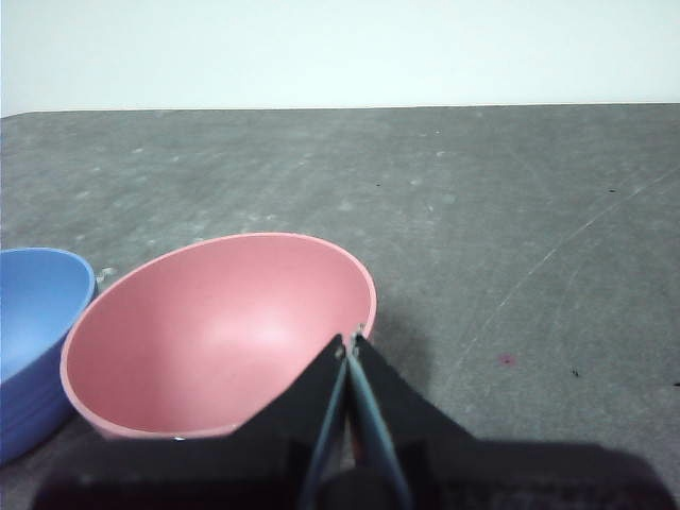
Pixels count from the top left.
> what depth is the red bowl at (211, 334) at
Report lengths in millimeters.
I'd estimate 285 mm.
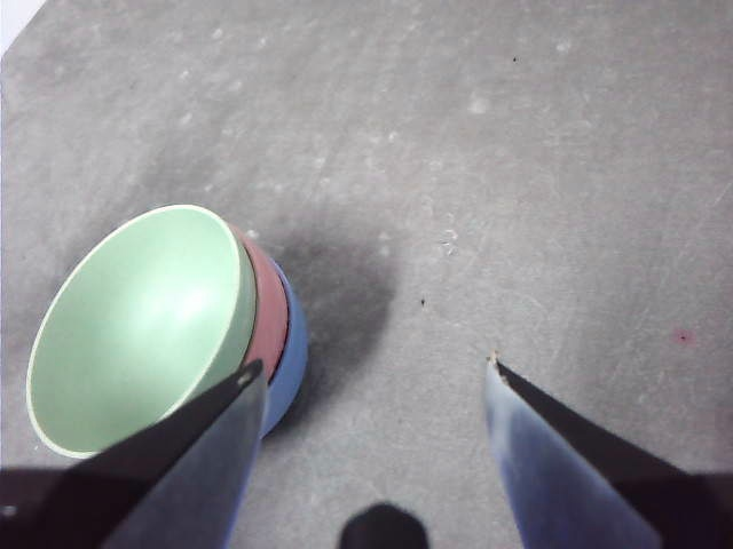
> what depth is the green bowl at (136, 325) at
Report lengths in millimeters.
I'd estimate 352 mm.
